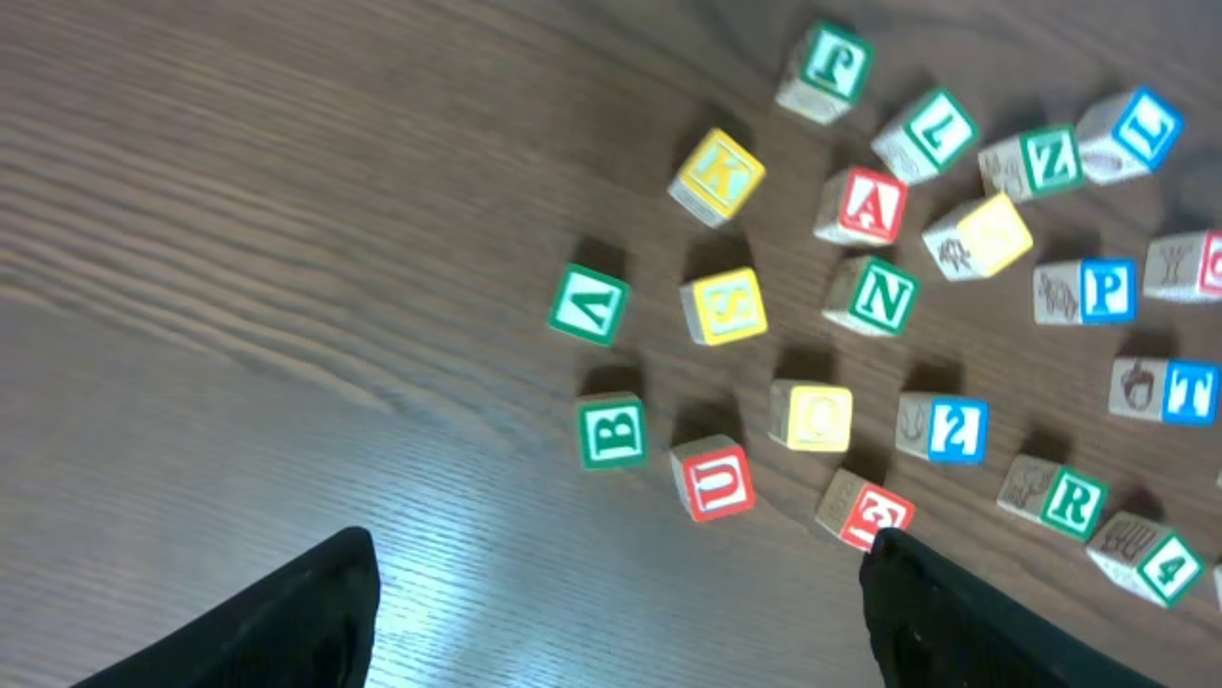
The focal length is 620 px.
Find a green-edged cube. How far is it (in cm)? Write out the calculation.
Position in the image: (592, 295)
Opposite edges: (558, 294), (621, 316)
Span in the image = √((621 - 558)² + (316 - 294)²) = 67 px
Physical span ≈ 3.0 cm
Distance = focal length × physical span / span in the image = 620 × 3.0 / 67 = 27.8 cm
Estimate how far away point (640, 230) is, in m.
0.310
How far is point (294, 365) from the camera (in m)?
0.296
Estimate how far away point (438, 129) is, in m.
0.298
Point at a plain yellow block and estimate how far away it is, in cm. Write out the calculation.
Position in the image: (995, 236)
Opposite edges: (975, 208), (1011, 262)
Span in the image = √((1011 - 975)² + (262 - 208)²) = 65 px
Physical span ≈ 3.2 cm
Distance = focal length × physical span / span in the image = 620 × 3.2 / 65 = 30.5 cm
